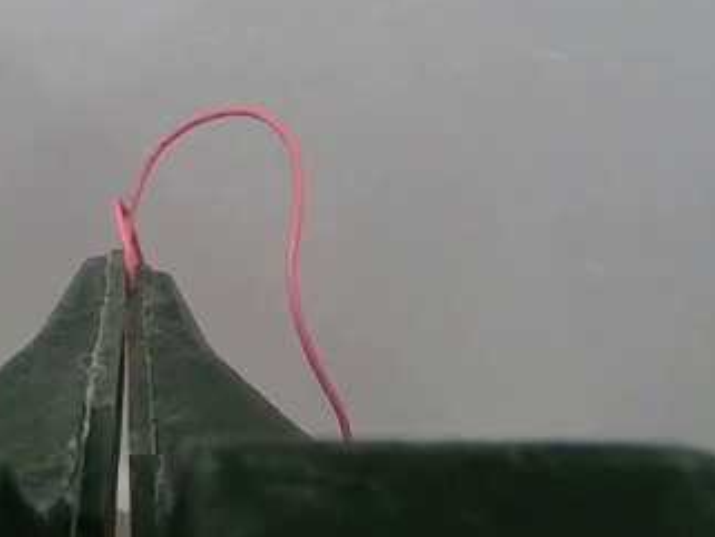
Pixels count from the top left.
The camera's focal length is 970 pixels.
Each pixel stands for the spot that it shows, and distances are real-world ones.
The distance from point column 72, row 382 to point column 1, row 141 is 68.2 cm.
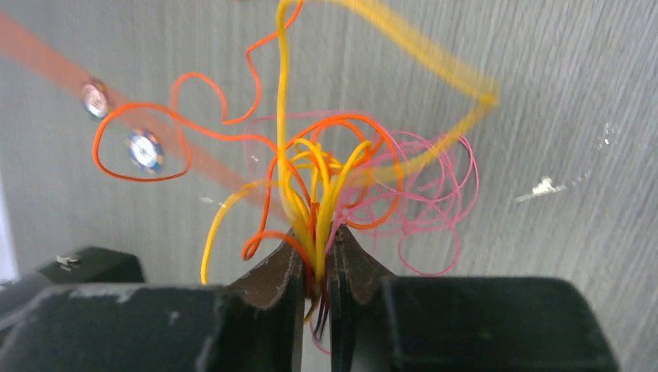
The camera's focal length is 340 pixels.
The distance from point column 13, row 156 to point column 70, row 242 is 13.2 cm.
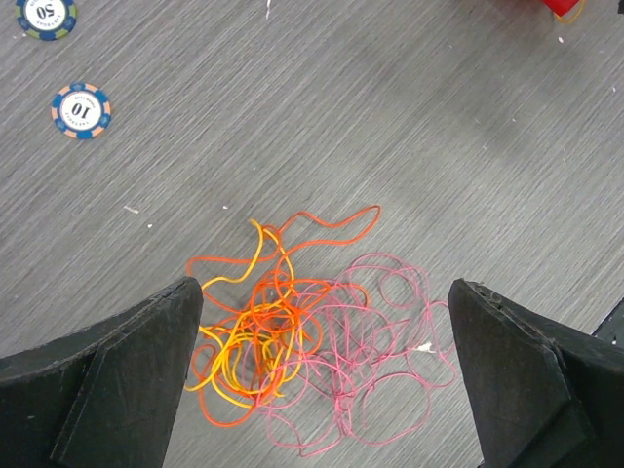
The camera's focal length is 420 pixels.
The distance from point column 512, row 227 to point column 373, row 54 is 17.7 cm.
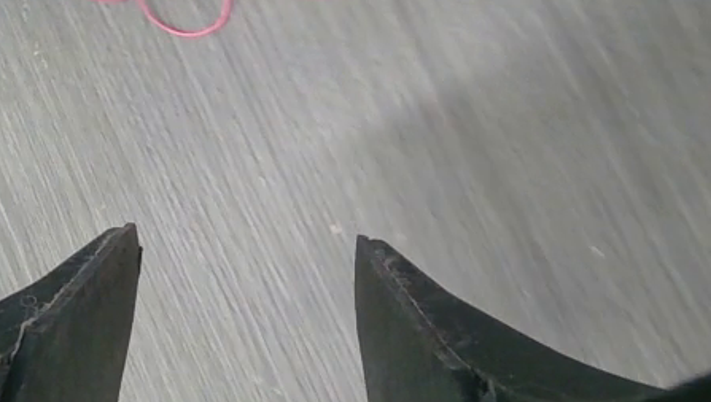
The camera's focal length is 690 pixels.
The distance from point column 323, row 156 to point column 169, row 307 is 9.2 cm.
